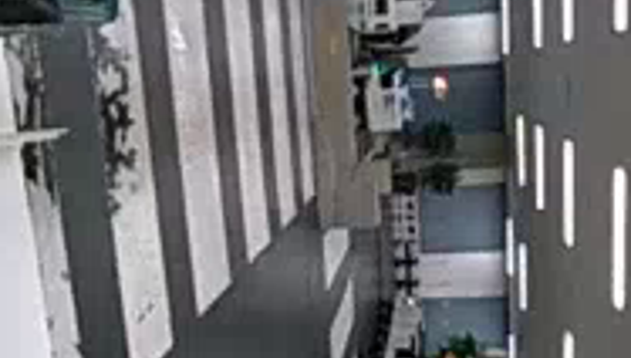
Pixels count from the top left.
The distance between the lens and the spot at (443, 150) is 12.08 metres.
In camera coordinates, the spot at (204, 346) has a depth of 3.34 metres.
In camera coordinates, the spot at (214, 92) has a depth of 3.73 metres.
